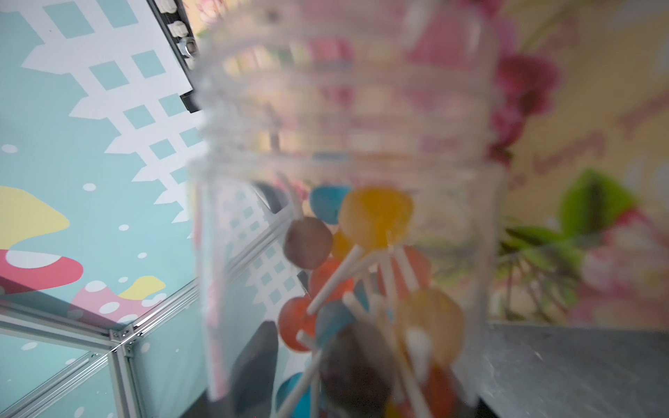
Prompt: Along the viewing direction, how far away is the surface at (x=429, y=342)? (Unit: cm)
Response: 6.4 cm.

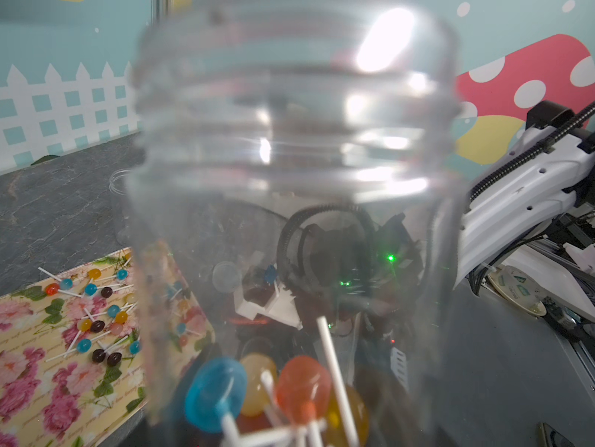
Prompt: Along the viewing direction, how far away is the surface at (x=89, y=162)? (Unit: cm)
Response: 53.1 cm.

